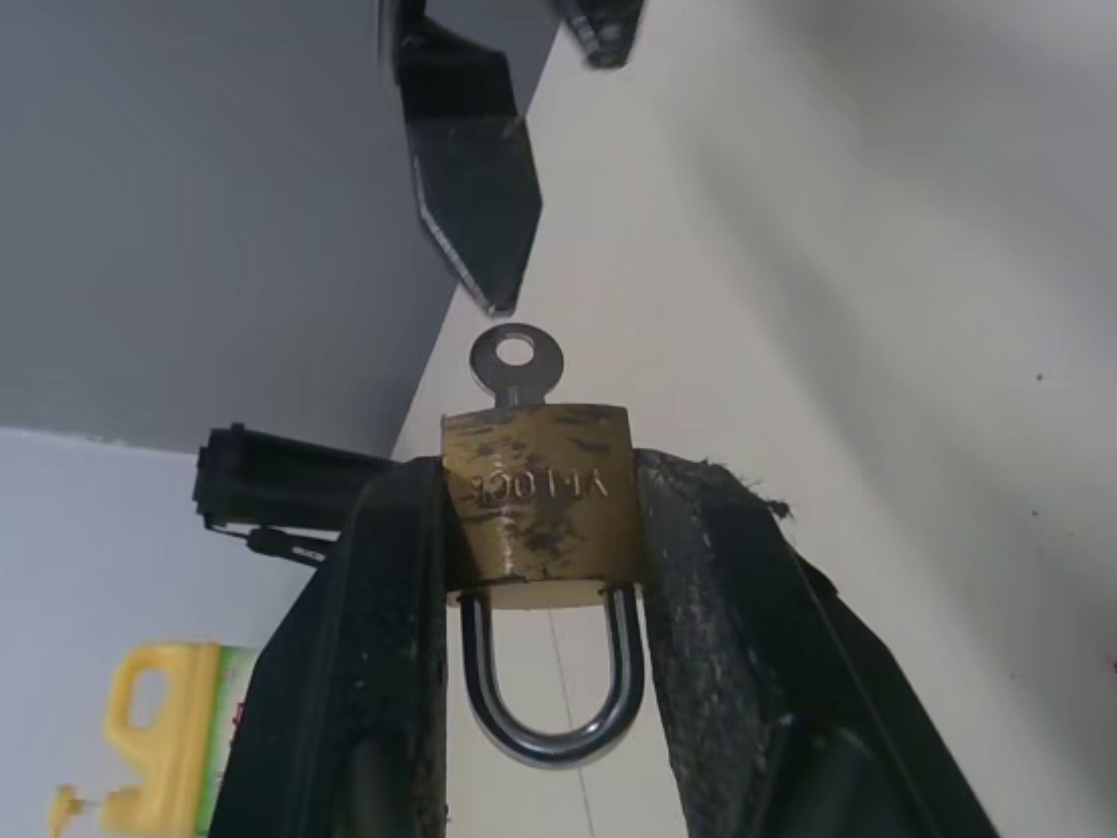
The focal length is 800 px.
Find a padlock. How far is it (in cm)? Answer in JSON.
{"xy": [540, 473], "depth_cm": 9.2}
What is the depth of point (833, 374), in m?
0.217
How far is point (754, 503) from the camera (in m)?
0.076
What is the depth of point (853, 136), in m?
0.227
